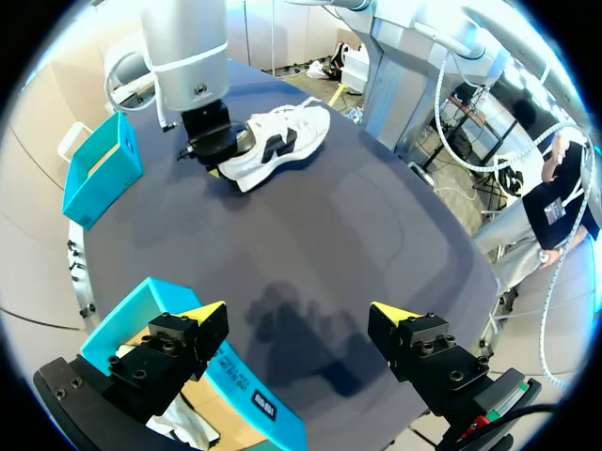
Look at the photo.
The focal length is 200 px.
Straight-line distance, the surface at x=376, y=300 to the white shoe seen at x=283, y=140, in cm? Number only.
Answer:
38
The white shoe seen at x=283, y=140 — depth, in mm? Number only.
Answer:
386
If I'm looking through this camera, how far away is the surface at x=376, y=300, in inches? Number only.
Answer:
14
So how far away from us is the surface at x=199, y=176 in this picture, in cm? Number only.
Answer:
46
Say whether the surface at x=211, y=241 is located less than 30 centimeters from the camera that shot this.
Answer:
No.
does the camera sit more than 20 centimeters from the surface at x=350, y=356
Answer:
Yes.
